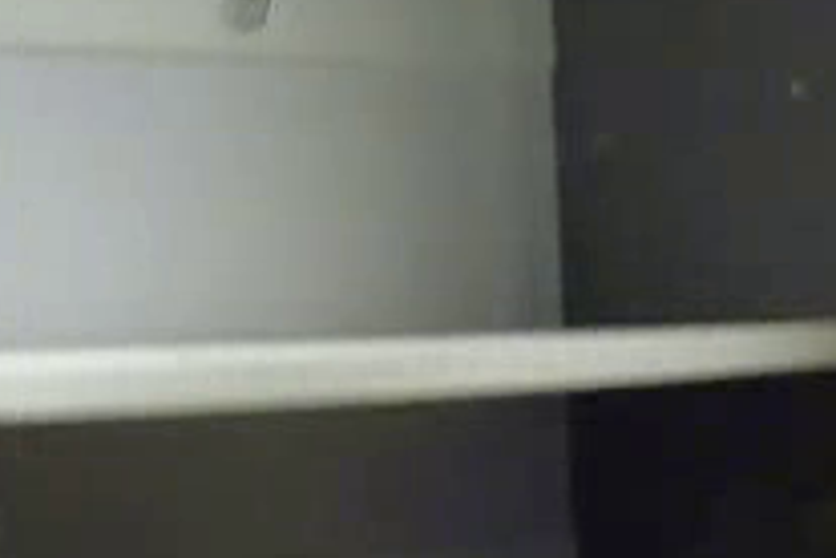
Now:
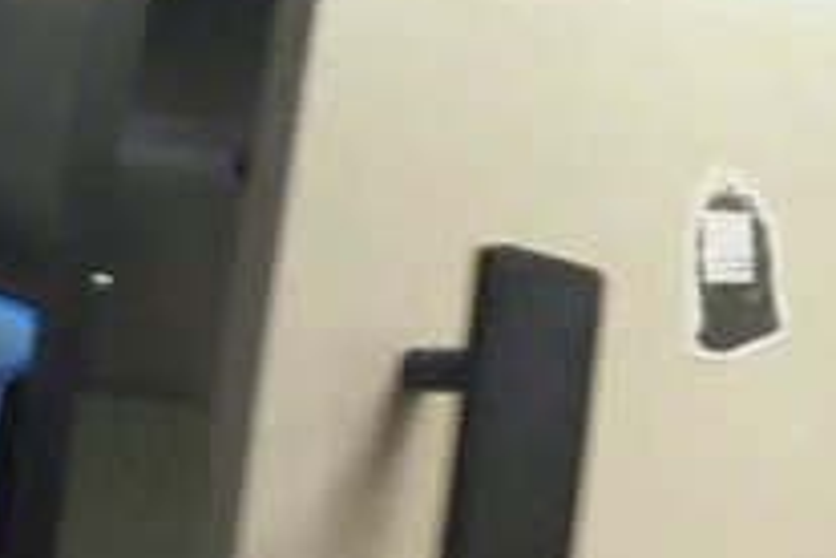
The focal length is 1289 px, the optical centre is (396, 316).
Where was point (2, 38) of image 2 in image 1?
out of view
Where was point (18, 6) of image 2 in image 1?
out of view
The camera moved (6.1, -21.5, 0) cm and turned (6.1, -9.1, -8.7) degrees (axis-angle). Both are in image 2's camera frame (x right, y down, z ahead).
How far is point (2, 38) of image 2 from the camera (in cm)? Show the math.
Same point in image 1: out of view, so can't triangulate
Estimated depth ~ 82.8 cm
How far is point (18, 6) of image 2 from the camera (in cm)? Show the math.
Same point in image 1: out of view, so can't triangulate
Estimated depth ~ 83.6 cm
